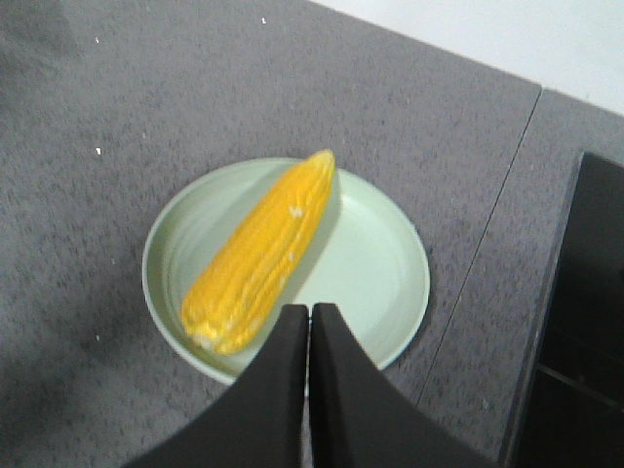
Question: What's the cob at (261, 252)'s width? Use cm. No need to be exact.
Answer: 5cm

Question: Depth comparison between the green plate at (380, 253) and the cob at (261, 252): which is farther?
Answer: the green plate

